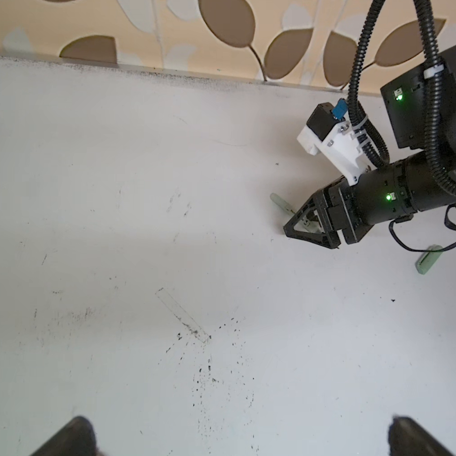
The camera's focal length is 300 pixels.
> How far ahead along the tool axis is the pale green pen at (278, 201) from the TCP in mm?
381mm
> The pale green pen at (278, 201), left of the hand or right of it?
right
> How far is the pale green cap at (428, 258) from the end effector fingertips in mm?
450mm
